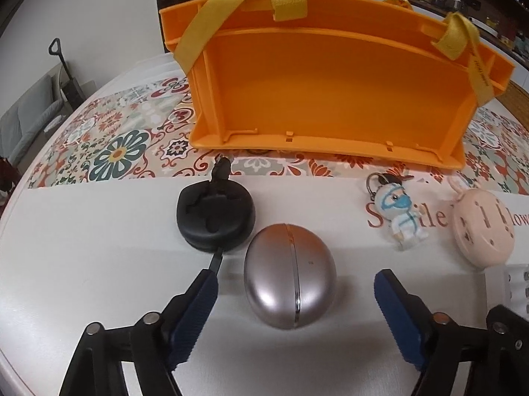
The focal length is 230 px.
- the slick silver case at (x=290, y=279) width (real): 0.051m.
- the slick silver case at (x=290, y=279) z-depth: 0.114m.
